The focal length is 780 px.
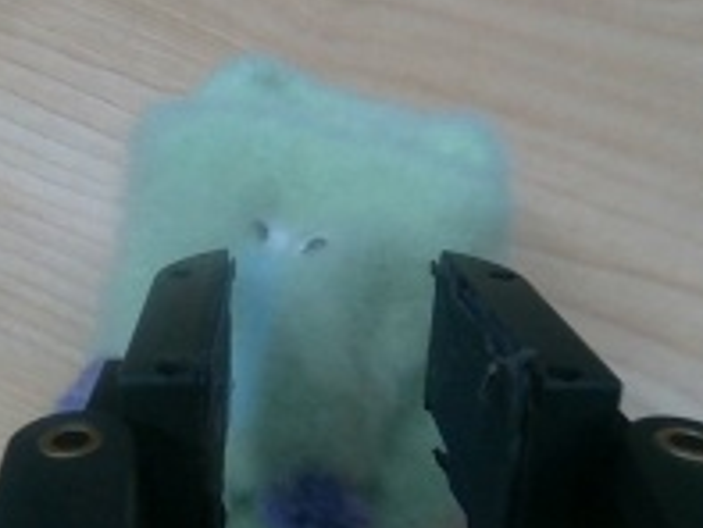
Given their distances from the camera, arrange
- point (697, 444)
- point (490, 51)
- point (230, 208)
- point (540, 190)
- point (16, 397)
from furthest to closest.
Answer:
point (490, 51) → point (540, 190) → point (16, 397) → point (230, 208) → point (697, 444)

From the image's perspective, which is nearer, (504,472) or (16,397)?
(504,472)

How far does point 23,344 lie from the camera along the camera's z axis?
0.166 metres

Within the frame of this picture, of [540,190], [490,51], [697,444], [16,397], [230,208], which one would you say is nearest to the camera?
[697,444]

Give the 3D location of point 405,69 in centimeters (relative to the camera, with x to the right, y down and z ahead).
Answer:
(1.3, -5.1, 21.0)

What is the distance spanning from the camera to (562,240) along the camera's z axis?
0.605 ft

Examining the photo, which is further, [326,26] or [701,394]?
[326,26]

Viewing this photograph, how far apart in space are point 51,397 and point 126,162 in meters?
0.063

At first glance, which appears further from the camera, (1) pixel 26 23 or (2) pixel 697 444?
(1) pixel 26 23

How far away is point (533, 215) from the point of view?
0.188 meters

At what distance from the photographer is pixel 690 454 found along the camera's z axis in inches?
2.77

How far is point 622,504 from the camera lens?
0.223ft

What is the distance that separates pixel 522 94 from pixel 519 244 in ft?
0.149

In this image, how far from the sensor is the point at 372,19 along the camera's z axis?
0.218m

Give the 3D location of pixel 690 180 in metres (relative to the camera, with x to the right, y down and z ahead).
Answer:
(0.079, -0.020, 0.194)

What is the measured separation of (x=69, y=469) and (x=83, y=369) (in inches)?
4.26

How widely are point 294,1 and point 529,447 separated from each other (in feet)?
0.586

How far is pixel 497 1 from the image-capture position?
22.3 cm

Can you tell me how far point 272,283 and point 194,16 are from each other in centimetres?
14.2

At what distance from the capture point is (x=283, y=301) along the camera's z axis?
0.101m

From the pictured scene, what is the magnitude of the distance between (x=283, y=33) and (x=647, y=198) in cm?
10.3

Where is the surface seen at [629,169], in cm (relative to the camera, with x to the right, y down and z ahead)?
(6.5, -2.2, 19.5)

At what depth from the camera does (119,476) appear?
60 mm
